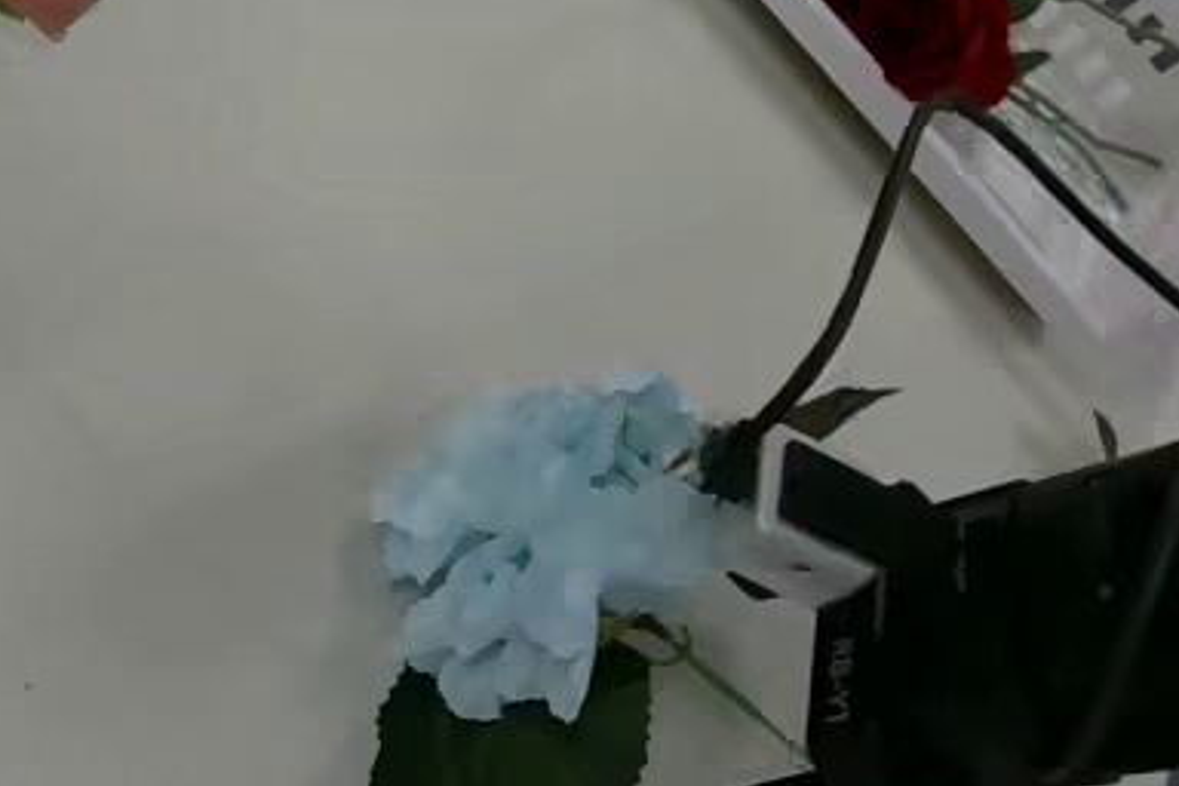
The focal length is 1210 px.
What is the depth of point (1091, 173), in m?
0.807
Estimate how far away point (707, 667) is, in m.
0.473
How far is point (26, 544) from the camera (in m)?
0.364
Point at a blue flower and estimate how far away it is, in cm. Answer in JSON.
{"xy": [514, 538], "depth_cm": 37.0}
